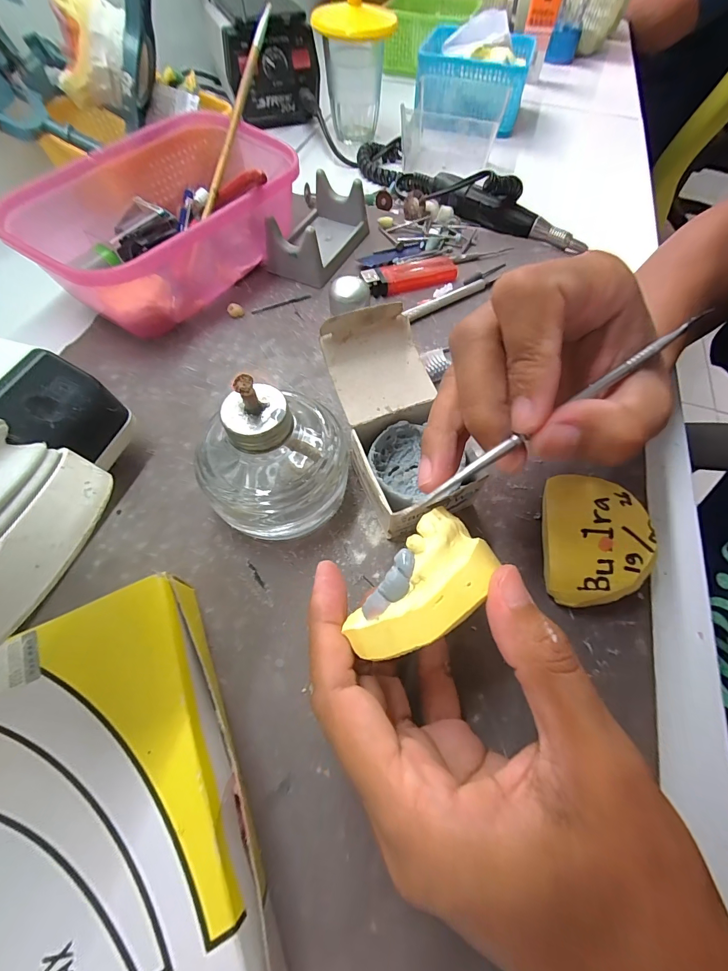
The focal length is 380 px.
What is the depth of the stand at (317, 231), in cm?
31.4
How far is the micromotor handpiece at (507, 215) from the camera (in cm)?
34.8
